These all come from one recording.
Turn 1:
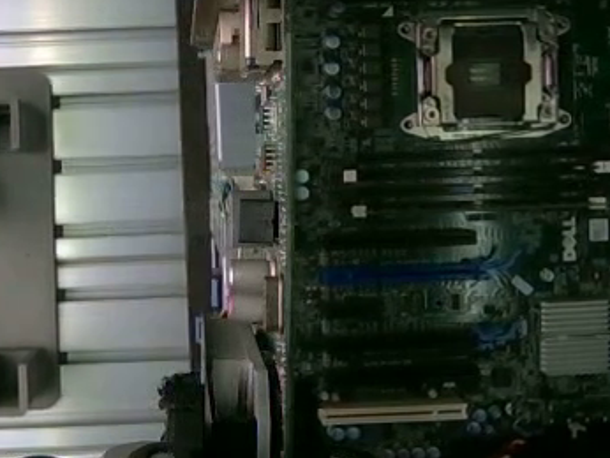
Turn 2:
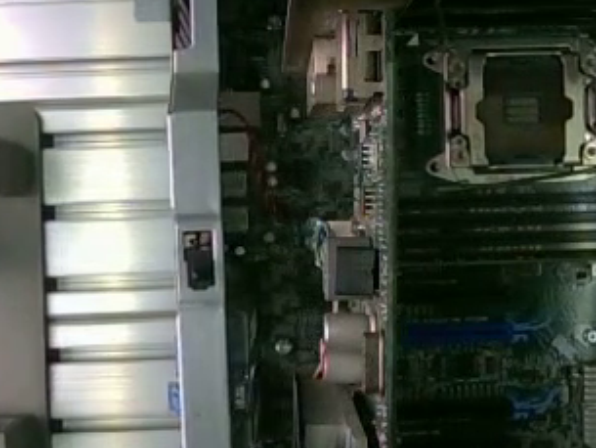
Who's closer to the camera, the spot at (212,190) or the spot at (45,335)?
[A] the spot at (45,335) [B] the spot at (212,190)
B
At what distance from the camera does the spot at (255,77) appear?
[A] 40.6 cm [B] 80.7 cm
A
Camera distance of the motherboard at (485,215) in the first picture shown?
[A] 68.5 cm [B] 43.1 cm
B
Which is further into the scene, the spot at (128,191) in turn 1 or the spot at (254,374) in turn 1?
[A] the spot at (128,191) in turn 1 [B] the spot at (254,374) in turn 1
A
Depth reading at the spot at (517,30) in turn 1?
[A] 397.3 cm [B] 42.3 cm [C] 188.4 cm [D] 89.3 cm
B
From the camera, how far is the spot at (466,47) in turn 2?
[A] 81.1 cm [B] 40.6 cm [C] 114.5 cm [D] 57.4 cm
B
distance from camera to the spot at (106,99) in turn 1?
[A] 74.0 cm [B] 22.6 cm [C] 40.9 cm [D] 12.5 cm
C
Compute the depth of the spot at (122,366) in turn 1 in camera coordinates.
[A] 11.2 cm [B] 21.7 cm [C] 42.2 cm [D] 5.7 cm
C
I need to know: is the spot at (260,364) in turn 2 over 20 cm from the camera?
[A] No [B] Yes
B
